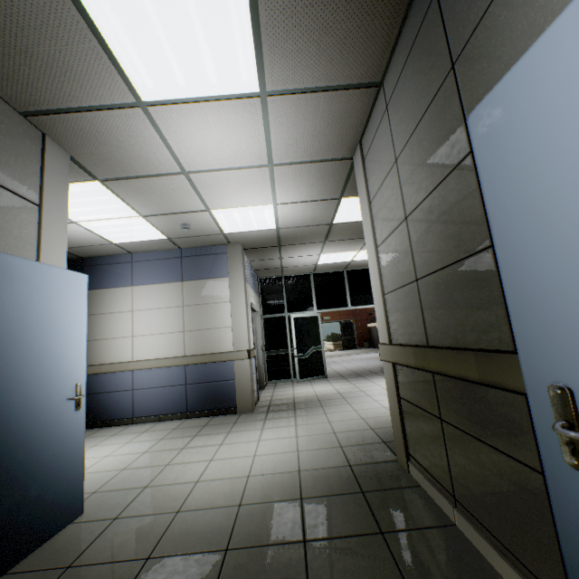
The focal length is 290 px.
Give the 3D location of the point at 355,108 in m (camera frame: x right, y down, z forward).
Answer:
(0.60, -1.65, 2.64)

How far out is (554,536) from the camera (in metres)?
1.16

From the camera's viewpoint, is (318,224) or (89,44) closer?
(89,44)

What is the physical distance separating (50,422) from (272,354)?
685 cm

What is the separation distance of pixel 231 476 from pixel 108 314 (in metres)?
4.34

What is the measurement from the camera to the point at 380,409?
15.5 feet

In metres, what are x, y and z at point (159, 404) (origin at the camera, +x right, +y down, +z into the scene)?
(-2.43, 2.16, 5.42)

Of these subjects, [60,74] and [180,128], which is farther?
[180,128]

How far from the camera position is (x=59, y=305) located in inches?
93.5

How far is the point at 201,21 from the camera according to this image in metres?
1.81

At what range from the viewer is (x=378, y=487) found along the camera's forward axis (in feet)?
7.90

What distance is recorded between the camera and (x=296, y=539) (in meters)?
1.88

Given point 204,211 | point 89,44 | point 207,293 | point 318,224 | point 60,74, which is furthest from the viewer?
point 207,293

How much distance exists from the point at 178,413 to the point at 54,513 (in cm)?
333

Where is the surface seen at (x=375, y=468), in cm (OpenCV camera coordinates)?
(82, 169, 274)

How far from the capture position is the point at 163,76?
7.07 feet

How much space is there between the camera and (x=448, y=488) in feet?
6.47

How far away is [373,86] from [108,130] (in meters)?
2.37

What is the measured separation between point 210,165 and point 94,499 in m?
3.51

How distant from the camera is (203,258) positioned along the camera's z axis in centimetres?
588

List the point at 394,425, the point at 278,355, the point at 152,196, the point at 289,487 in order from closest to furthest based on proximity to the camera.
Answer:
1. the point at 289,487
2. the point at 394,425
3. the point at 152,196
4. the point at 278,355

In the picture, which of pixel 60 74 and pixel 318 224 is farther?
pixel 318 224

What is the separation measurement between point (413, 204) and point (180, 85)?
6.54 ft
